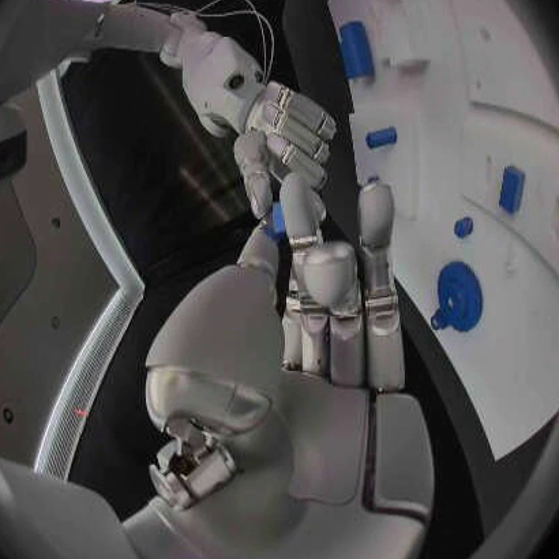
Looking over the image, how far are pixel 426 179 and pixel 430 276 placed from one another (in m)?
0.100

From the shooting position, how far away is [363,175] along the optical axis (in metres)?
0.287

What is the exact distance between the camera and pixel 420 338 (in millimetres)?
252

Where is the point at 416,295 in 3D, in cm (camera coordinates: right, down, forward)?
(21.1, 2.2, 23.8)

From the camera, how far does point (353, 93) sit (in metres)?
0.227

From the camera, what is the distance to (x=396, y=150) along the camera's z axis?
0.578 ft

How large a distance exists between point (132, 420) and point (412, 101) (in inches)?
51.10

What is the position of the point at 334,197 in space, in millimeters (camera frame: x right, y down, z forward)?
(185, -217, 568)

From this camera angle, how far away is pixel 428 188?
155mm

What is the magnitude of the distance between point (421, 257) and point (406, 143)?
120 mm

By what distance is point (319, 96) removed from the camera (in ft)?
1.281

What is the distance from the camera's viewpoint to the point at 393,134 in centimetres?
16.3

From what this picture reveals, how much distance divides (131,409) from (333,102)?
4.439ft

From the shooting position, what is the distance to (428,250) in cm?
18.7

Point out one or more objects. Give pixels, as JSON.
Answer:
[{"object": "small blue block", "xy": [513, 188]}]
